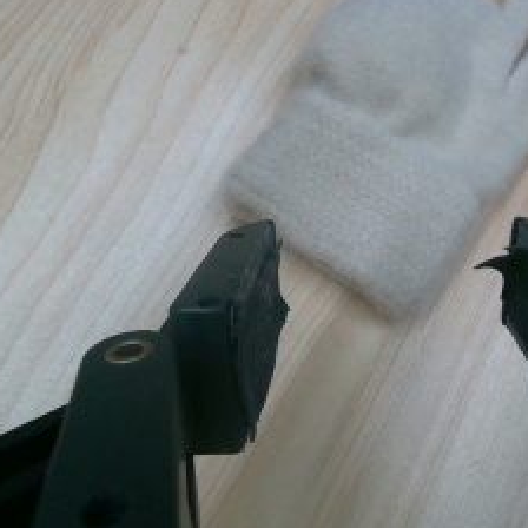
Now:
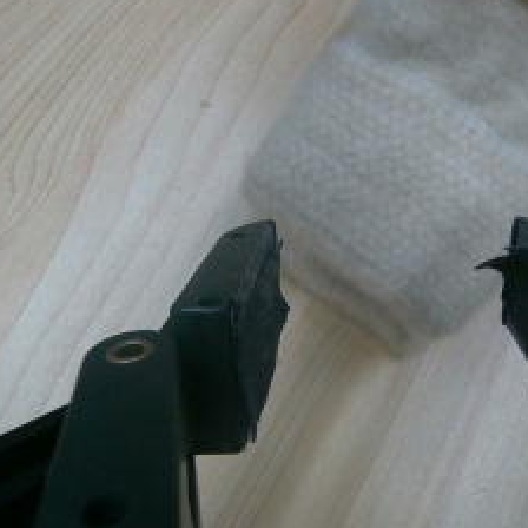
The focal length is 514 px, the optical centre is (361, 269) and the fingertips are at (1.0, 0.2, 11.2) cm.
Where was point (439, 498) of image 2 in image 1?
[430, 471]
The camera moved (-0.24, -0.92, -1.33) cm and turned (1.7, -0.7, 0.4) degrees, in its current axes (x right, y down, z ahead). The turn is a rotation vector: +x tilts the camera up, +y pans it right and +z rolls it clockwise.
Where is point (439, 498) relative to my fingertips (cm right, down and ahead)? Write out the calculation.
In image 1: (430, 471)
Lens distortion: small, but the point shifts too little to triangulate reliably
Depth by eye ≈ 16.8 cm
Right of the camera = (x − centre x) × depth ÷ focal length = (439 − 361) × 16.8 ÷ 514 = 2.5 cm
Down from the camera = (y − centre y) × depth ÷ focal length = (498 − 269) × 16.8 ÷ 514 = 7.5 cm
From the fingertips = (right, down, depth) − fingertips = (2.5, 7.5, 16.8) − (1.0, 0.2, 11.2) = (1.5, 7.3, 5.6) cm
Between the fingers? no
